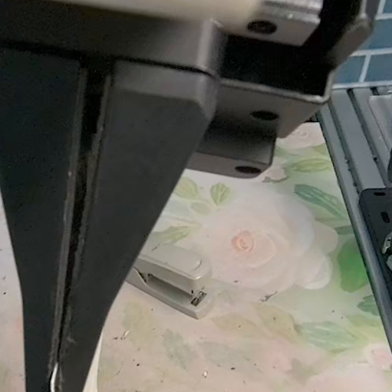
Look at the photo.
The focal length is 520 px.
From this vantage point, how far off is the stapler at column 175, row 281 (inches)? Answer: The depth is 18 inches.
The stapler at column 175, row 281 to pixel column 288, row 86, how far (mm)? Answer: I'd say 351 millimeters.
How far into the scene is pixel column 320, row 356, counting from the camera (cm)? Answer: That's 44 centimeters.
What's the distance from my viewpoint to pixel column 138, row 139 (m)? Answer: The camera is 0.10 meters from pixel column 138, row 139.
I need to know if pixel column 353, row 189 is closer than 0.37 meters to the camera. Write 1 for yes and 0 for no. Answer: 0
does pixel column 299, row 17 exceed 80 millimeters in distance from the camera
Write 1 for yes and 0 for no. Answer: 1
